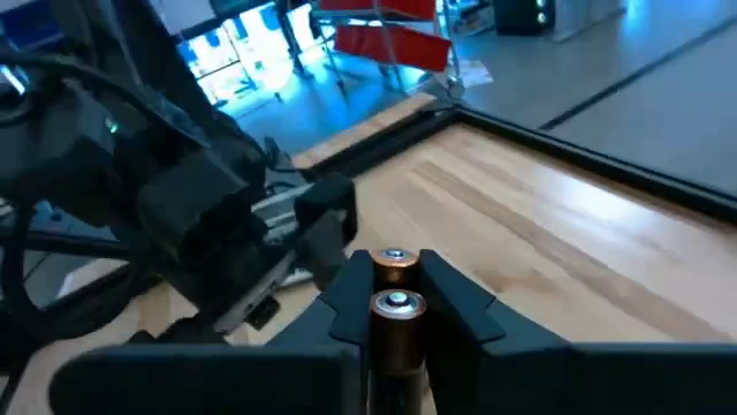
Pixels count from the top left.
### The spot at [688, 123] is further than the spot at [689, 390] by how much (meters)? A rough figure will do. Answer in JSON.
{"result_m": 1.6}

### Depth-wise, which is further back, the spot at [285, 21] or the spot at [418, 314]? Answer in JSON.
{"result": "spot at [285, 21]"}

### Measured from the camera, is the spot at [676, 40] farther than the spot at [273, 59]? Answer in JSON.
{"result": false}

